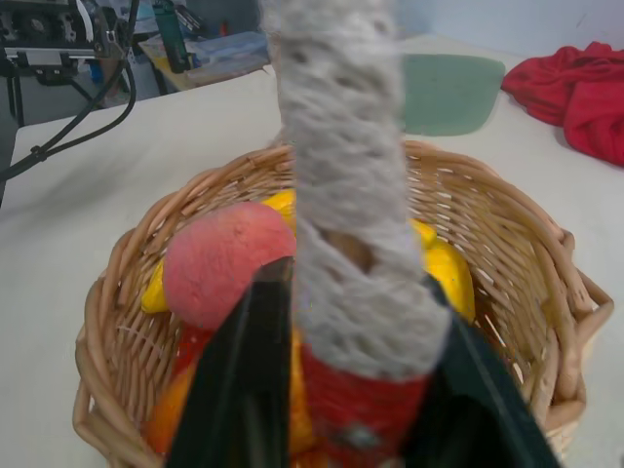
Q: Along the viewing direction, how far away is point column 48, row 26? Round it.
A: Around 24 centimetres
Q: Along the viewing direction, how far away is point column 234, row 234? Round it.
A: Around 17 centimetres
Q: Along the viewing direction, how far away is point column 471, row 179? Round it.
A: Around 21 centimetres
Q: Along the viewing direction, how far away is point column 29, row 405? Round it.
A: Around 24 centimetres
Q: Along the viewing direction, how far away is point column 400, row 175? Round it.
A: Around 6 centimetres
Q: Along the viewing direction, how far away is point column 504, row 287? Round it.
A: Around 20 centimetres
